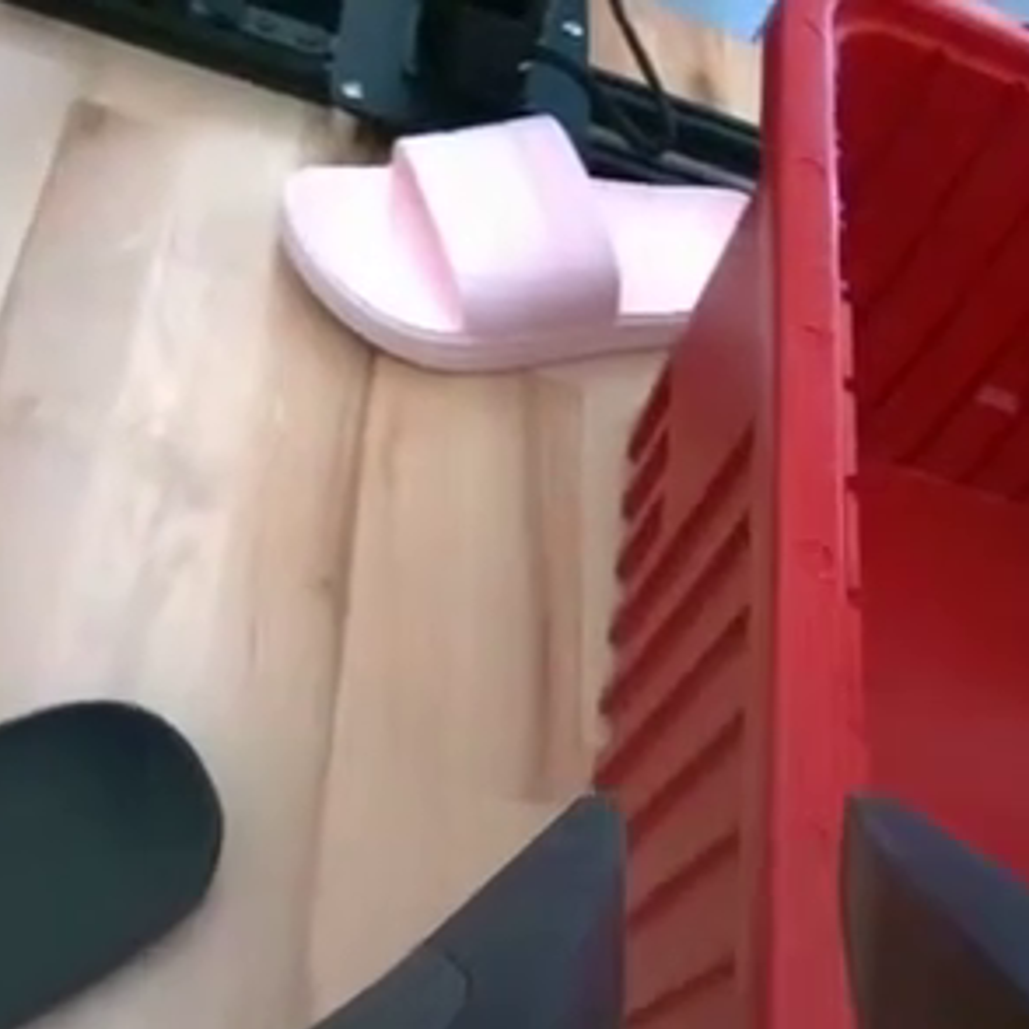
The physical width of the strap seen at (488,180) comes out to 0.07m.
